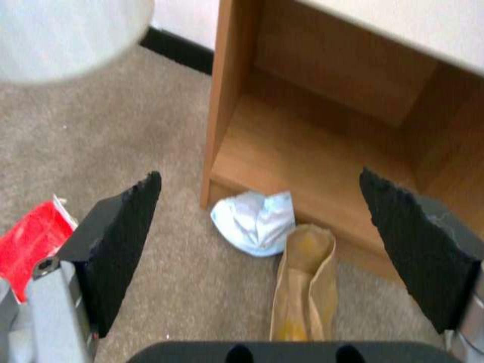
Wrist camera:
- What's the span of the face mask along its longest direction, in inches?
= 5.1
